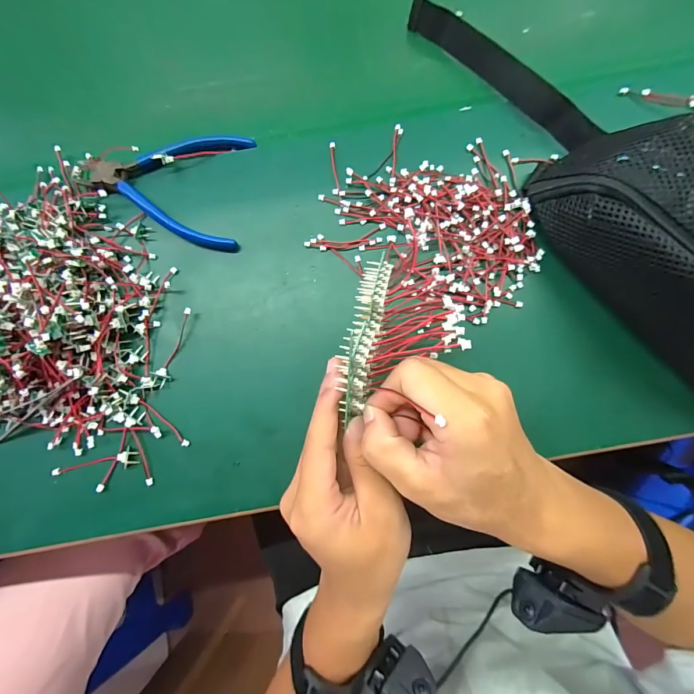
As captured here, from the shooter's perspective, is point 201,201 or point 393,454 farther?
point 201,201

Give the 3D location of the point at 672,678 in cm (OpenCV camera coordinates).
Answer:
(21.4, 21.8, 24.4)

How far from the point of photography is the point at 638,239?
0.24m

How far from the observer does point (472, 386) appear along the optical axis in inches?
7.35

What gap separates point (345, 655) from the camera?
0.773 ft

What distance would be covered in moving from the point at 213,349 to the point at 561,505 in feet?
0.84

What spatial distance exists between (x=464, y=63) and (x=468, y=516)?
0.37m

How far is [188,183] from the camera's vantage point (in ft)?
1.06

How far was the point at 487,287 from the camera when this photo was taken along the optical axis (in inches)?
11.60

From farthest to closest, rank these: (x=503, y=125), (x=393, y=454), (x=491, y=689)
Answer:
(x=503, y=125) → (x=491, y=689) → (x=393, y=454)

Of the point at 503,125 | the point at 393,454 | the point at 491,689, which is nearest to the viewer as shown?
the point at 393,454

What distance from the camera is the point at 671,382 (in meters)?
0.28

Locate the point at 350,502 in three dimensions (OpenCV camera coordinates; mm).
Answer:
(2, 90, 214)

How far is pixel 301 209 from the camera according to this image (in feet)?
1.03

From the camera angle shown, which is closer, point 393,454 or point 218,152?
point 393,454

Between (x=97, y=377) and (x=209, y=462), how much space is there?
4.14 inches

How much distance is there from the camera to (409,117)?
0.32m

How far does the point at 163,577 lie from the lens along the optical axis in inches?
37.15

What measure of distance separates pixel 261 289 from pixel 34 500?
0.23 meters

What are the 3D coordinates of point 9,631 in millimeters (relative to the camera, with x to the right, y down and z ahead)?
(-341, 287, 375)

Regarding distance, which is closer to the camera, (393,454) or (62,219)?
(393,454)

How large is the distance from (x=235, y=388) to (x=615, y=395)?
292 mm

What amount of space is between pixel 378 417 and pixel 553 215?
8.18 inches
